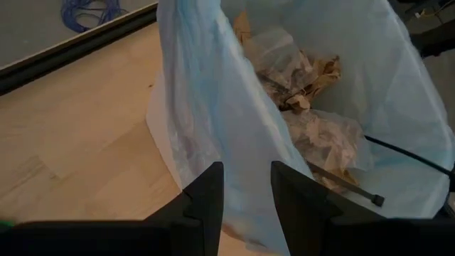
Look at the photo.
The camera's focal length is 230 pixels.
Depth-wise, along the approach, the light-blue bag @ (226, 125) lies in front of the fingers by 24 millimetres.
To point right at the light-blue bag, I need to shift 12 millimetres left and 14 millimetres up.
